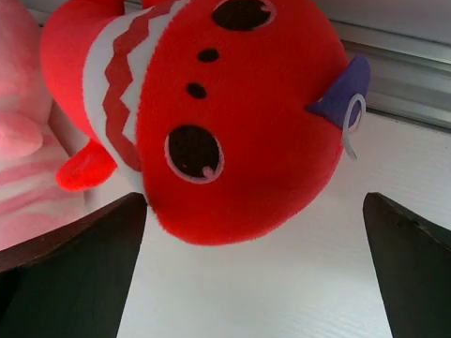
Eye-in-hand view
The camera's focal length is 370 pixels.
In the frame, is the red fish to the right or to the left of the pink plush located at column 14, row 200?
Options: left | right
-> right
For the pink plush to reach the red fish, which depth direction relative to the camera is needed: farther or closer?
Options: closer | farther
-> closer
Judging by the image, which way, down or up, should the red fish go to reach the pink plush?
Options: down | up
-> down
